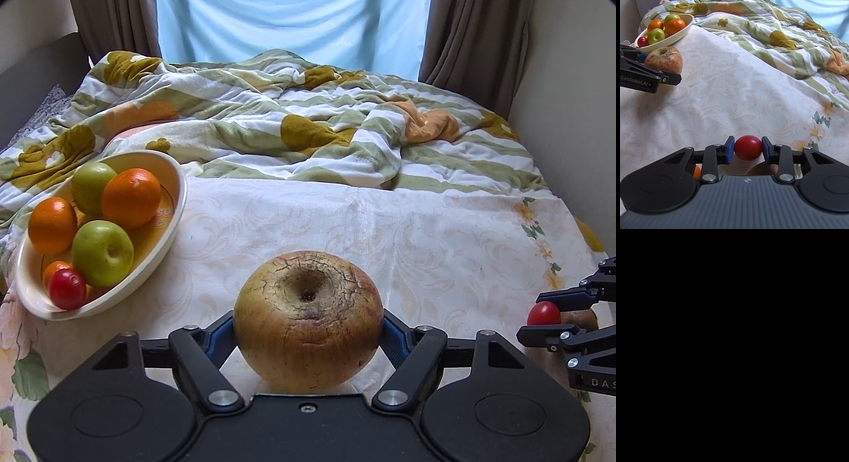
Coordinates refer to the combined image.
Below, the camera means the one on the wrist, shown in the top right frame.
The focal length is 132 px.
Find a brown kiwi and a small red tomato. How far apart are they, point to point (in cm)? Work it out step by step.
Brown kiwi: pixel (763, 169), depth ≈ 11.9 cm
Small red tomato: pixel (748, 147), depth ≈ 12.4 cm
Gap across the image ≈ 2.6 cm
Depth gap = 12.4 - 11.9 = 0.5 cm
Distance = √(gap across the image² + depth gap²) = √(2.6² + 0.5²) = 2.6 cm
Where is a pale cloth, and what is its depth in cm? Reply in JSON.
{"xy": [728, 91], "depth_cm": 20.5}
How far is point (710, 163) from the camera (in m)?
0.071
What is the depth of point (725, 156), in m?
0.096
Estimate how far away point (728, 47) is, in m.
0.267
